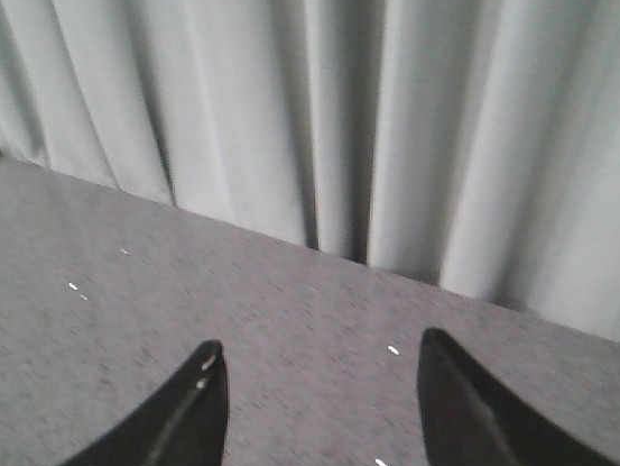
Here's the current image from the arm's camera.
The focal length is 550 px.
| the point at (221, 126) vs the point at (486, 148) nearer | the point at (486, 148) |
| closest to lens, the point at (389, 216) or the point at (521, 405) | the point at (521, 405) |
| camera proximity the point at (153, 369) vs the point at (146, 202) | the point at (153, 369) |
